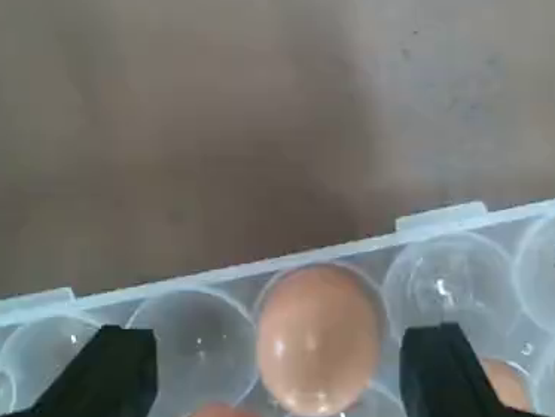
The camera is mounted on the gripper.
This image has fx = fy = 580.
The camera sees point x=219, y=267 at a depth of 24 cm.
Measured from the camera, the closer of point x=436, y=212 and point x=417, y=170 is point x=436, y=212.
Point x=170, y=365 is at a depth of 23 cm.
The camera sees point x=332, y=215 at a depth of 23 cm.
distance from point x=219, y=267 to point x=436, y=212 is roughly 9 cm
